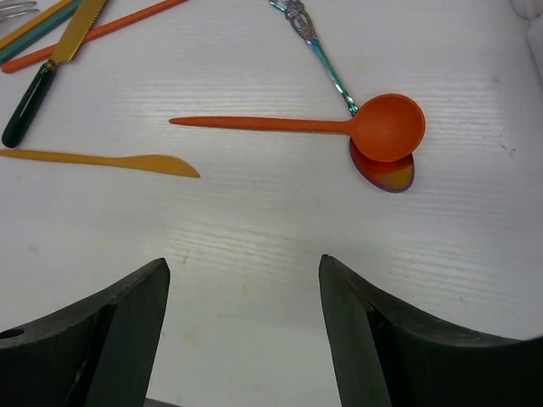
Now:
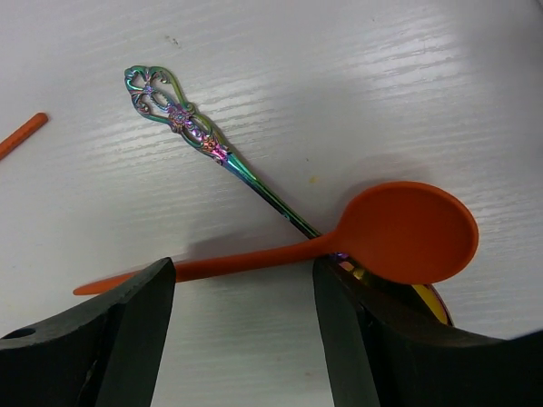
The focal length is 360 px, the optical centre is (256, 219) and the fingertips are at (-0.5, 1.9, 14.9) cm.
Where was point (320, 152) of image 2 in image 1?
[369, 51]
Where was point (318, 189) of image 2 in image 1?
[361, 75]
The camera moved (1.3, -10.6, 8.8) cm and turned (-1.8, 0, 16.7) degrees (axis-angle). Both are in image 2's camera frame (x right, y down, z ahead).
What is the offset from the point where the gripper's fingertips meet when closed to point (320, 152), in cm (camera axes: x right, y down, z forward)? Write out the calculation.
In image 1: (369, 51)
Lens distortion: small
Without the rotation = (369, 51) rotated by (1.8, 0, -16.7) degrees = (315, 11)
Shift in y = 11 - 152 = -141 px
Pixels from centre = 11 - 219 = -208 px
Depth = (focal length * move down - pixels from centre * move ahead) / shift = (360 * (-10.6) - (-208) * 8.8) / (-141) = (-3816 - (-1830.4)) / (-141) = -1985.6 / (-141) = 14.1 cm
Right of the camera = (x - centre x) * depth / focal length = (320 - 256) * 14.1 / 360 = 2.5 cm
Down from the camera = (y - centre y) * depth / focal length = (152 - 219) * 14.1 / 360 = -2.6 cm
From the fingertips = (right, down, depth) - fingertips = (2.5, -2.6, 14.1) - (-0.5, 1.9, 14.9) = (3.0, -4.5, -0.8) cm
Would closing now pinch that exact spot? no
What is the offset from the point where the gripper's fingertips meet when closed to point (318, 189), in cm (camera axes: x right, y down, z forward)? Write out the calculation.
In image 1: (361, 75)
Lens distortion: small
Without the rotation = (361, 75) rotated by (1.8, 0, -16.7) degrees = (314, 37)
Shift in y = 37 - 189 = -152 px
Pixels from centre = 37 - 219 = -182 px
Depth = (focal length * move down - pixels from centre * move ahead) / shift = (360 * (-10.6) - (-182) * 8.8) / (-152) = (-3816 - (-1601.6)) / (-152) = -2214.4 / (-152) = 14.6 cm
Right of the camera = (x - centre x) * depth / focal length = (318 - 256) * 14.6 / 360 = 2.5 cm
Down from the camera = (y - centre y) * depth / focal length = (189 - 219) * 14.6 / 360 = -1.2 cm
From the fingertips = (right, down, depth) - fingertips = (2.5, -1.2, 14.6) - (-0.5, 1.9, 14.9) = (3.0, -3.1, -0.3) cm
Would closing now pinch that exact spot? no
